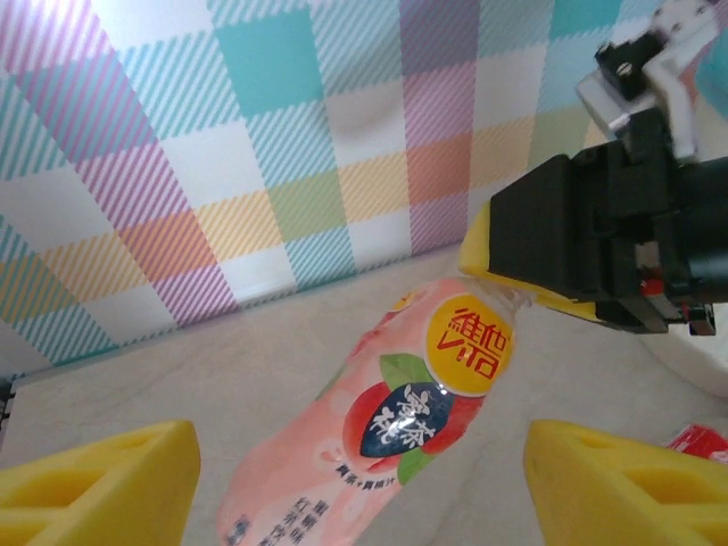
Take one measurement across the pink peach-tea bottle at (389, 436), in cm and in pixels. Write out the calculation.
Actual size ≈ 6.1 cm
Opposite edges: (331, 379), (422, 468)
Size in the image = sqrt((422 - 331)^2 + (468 - 379)^2) = 127 px
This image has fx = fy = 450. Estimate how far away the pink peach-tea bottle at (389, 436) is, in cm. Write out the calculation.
Distance = focal length * actual size / size in the image = 450 * 6.1 / 127 = 21.6 cm
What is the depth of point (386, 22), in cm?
43.4
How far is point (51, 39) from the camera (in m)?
0.365
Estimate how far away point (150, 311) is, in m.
0.593
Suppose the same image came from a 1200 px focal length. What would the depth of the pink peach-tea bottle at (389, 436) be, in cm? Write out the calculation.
Distance = focal length * actual size / size in the image = 1200 * 6.1 / 127 = 57.6 cm
